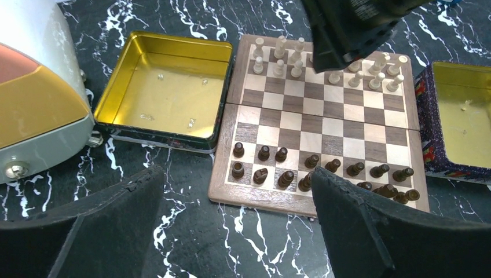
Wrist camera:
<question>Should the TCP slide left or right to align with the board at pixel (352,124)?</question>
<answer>right</answer>
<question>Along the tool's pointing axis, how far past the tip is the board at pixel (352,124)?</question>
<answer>approx. 17 cm</answer>
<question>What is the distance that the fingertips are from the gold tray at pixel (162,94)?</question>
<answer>approx. 30 cm</answer>
